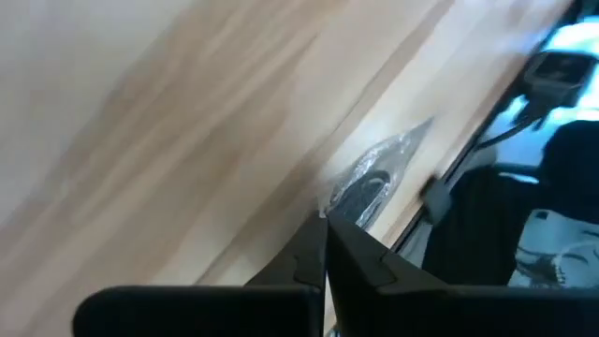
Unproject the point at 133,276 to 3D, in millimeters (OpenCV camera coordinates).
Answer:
(-72, 45, 129)

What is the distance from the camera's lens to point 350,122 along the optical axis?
7.11 inches

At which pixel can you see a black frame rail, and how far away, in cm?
[458, 167], 29.3 cm

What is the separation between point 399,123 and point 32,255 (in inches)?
8.02

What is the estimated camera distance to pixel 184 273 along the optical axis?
144 millimetres

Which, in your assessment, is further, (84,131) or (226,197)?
(226,197)

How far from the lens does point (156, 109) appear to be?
0.11 meters

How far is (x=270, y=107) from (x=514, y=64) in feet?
0.94

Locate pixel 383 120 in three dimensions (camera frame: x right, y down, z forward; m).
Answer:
(0.054, -0.034, 0.199)

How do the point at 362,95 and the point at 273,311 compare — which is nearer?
the point at 273,311

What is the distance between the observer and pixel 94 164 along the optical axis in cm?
10.6

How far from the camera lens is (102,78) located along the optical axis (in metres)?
0.10

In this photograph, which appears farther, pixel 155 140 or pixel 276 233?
pixel 276 233

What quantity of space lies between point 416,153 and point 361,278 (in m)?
0.20

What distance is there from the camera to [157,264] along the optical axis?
0.13 metres

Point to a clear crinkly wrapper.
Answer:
(368, 183)

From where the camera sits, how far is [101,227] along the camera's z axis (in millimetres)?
114

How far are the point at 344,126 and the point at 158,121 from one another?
10.3 cm

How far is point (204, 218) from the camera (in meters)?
0.14
